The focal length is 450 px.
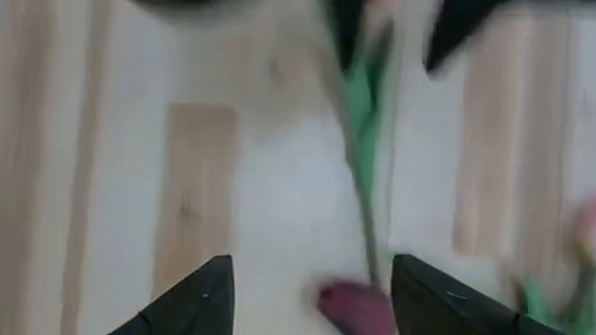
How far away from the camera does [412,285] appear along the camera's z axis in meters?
0.092

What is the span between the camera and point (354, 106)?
0.271 m

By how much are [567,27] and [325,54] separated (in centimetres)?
17.7

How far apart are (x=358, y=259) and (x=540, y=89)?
0.559 feet

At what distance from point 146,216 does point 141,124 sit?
0.049 metres

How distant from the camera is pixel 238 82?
0.252 m

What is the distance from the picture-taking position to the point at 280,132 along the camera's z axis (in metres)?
0.257

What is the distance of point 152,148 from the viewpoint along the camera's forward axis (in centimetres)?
23.6

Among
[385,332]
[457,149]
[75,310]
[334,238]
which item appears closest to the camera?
[75,310]

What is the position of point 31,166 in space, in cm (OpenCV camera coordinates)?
(-13.4, -0.1, 21.8)

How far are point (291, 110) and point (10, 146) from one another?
14.7 cm

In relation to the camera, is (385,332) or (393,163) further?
(393,163)

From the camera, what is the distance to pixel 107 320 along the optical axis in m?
0.223

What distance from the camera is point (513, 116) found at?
30.4 cm

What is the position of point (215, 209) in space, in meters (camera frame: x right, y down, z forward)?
(-0.046, 0.023, 0.243)

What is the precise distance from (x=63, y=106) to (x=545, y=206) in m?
0.301

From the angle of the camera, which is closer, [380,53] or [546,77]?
[380,53]

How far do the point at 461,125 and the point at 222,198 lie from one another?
0.518ft

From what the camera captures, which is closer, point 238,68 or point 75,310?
point 75,310

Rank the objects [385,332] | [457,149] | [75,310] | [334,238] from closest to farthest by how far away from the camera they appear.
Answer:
1. [75,310]
2. [385,332]
3. [334,238]
4. [457,149]

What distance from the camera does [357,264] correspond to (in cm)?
26.5

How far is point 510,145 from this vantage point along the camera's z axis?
30.2 centimetres

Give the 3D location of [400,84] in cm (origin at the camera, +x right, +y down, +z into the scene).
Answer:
(6.1, -5.0, 28.1)
